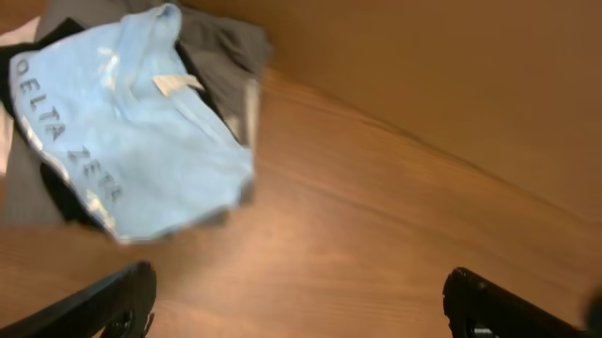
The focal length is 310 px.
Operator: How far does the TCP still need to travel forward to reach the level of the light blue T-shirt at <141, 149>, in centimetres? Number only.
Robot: 20.2
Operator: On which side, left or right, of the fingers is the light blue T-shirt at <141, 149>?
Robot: left
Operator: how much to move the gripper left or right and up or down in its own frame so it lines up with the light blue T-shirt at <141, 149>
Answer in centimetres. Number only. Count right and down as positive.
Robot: (-15.6, 4.0)
